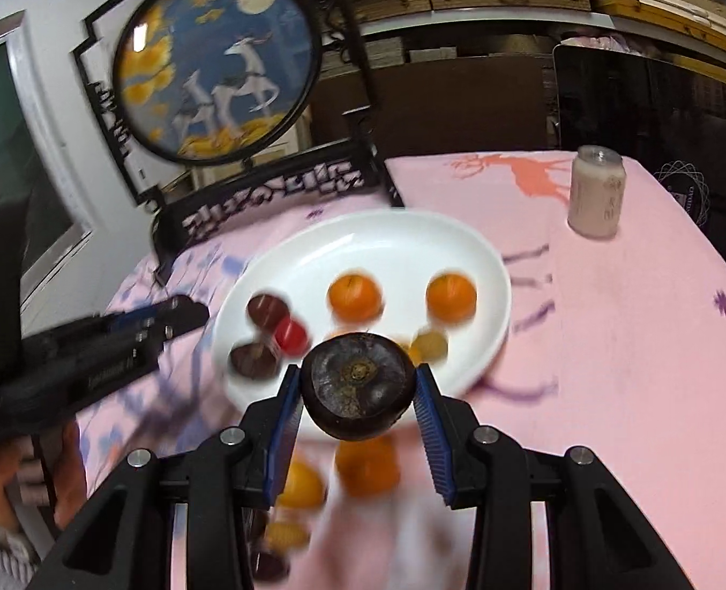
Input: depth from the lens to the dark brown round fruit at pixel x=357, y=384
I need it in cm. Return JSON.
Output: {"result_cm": 10.7}
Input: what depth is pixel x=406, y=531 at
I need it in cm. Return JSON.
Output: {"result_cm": 15.6}
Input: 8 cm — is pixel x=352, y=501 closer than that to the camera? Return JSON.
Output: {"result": false}
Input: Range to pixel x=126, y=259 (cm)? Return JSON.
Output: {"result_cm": 110.7}
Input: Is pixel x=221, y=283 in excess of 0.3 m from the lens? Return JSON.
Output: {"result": true}
